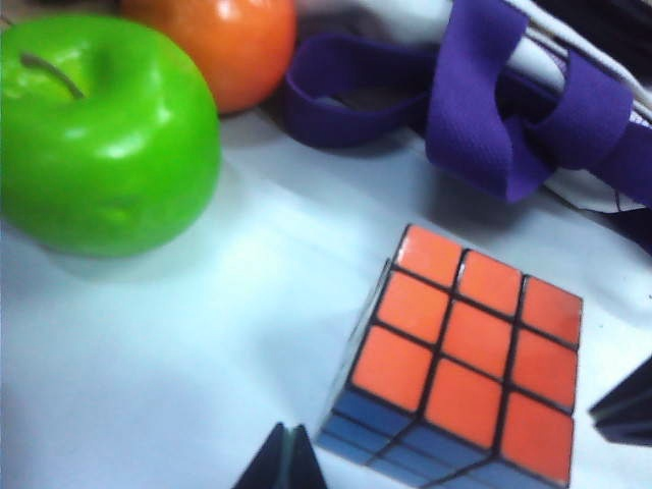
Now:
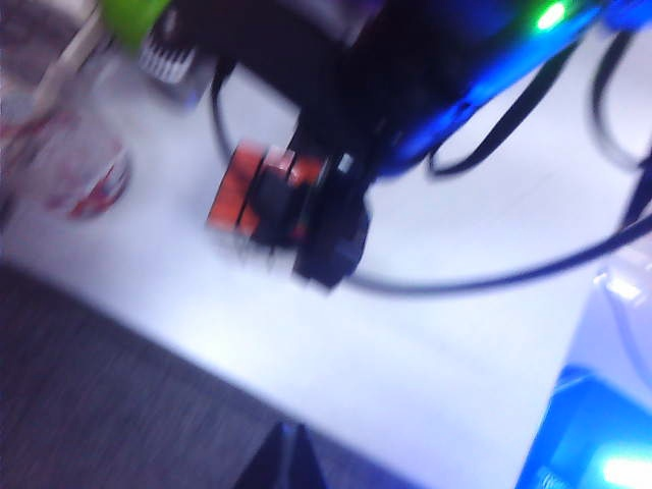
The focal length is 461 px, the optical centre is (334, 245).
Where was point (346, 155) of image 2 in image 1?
moved
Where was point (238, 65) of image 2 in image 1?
moved
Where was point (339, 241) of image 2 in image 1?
moved
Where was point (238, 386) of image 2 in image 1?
out of view
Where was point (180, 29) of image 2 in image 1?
moved
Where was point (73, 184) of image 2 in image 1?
out of view
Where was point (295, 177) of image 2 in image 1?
moved
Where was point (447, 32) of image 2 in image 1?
moved
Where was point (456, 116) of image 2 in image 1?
moved
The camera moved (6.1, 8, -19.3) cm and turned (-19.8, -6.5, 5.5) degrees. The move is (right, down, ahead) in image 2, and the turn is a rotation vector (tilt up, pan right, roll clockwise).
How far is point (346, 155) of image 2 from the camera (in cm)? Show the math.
Same point in image 1: it moved, so can't triangulate
Estimated depth ≈ 20.6 cm
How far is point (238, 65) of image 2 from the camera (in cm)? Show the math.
Same point in image 1: it moved, so can't triangulate
Estimated depth ≈ 19.7 cm
